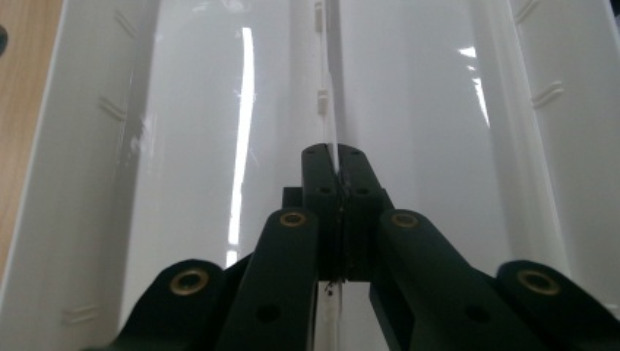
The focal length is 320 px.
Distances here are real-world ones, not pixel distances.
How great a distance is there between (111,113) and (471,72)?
0.224 m

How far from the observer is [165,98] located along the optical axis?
20.7 cm

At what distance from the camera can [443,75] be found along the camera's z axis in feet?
0.658

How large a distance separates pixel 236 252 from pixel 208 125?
82mm

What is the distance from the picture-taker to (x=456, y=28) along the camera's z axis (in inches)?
8.22

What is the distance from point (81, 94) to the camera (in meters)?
0.170

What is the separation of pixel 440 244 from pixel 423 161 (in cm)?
12.4

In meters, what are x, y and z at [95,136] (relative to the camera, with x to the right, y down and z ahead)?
(-0.121, -0.022, 0.178)

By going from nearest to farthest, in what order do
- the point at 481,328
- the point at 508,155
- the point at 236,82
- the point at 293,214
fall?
1. the point at 481,328
2. the point at 293,214
3. the point at 508,155
4. the point at 236,82

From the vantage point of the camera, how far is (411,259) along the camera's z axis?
2.67 inches

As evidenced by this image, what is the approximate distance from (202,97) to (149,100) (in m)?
0.035

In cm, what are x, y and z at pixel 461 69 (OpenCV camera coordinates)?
(9.6, -6.8, 20.1)

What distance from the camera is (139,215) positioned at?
18.8 centimetres

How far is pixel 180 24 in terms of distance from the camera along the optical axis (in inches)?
8.71

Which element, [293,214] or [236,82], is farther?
[236,82]

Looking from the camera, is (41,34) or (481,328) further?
(41,34)

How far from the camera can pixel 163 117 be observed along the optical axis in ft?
0.667

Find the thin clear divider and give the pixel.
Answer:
(331, 110)
